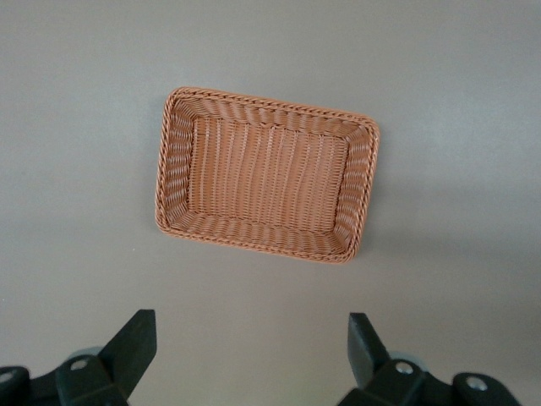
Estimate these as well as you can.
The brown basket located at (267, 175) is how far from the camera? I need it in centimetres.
58.5
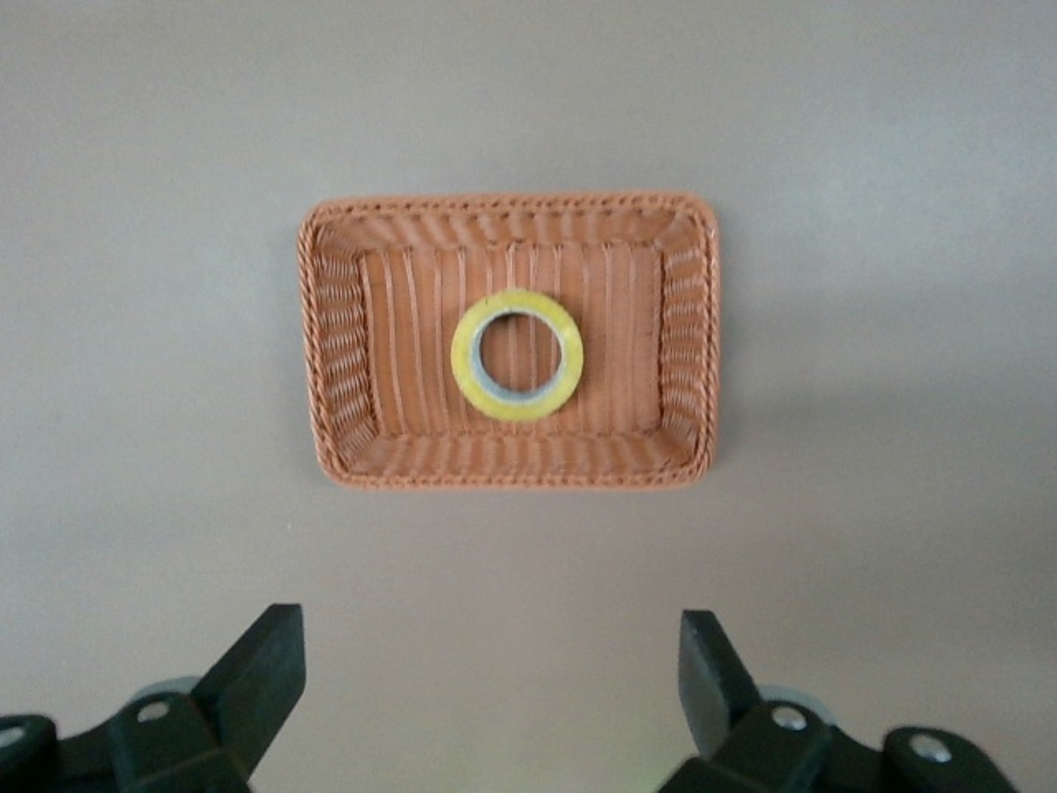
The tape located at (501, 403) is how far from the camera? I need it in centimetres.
56.0
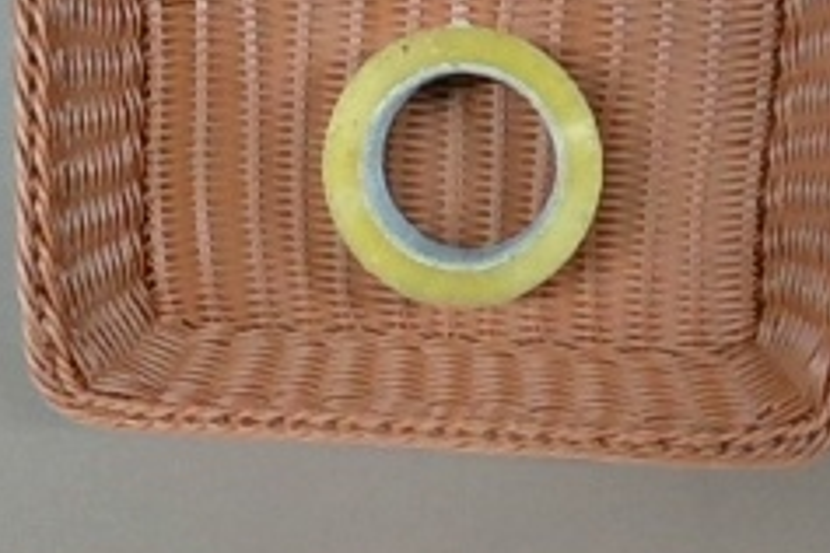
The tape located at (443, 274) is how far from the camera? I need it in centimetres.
56.3
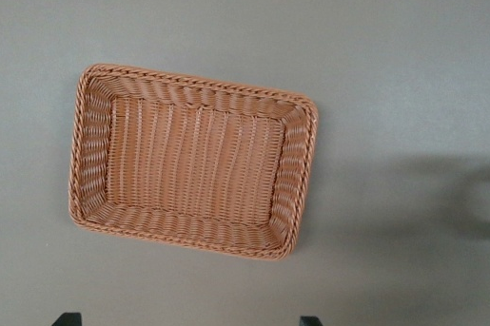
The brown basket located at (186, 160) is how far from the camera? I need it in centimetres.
58.9
